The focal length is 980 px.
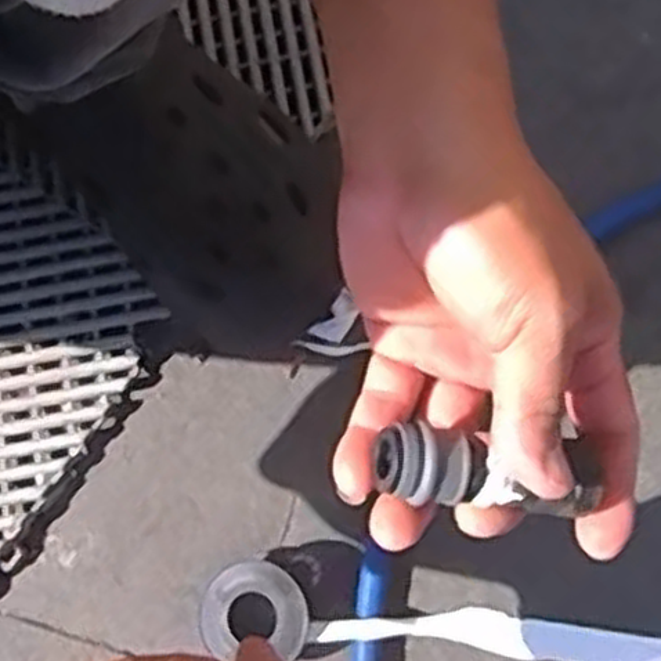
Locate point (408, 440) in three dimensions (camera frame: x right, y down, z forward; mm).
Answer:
(26, 35, 322)

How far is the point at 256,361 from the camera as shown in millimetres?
567

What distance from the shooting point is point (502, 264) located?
0.981 feet

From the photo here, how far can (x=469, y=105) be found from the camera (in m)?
0.308

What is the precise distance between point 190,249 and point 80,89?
0.322 ft

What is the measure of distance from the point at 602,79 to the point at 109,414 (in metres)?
0.355

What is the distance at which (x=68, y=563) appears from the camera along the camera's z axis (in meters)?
0.552

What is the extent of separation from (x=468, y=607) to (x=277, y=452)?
133 mm

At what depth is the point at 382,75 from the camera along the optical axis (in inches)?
12.78

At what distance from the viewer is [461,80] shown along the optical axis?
1.019 feet

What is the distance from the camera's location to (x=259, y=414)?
56.5 centimetres

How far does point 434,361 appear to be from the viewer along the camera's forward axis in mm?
360

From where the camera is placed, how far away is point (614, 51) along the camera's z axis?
0.593 metres

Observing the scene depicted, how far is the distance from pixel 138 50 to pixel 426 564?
30.6 centimetres

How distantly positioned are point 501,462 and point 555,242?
0.243ft

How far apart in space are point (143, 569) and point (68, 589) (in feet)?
0.139

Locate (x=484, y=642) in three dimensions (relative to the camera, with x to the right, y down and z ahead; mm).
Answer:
(81, 163, 524)

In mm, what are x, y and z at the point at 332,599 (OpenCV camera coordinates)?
(1, 140, 521)

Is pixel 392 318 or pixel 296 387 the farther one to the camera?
pixel 296 387
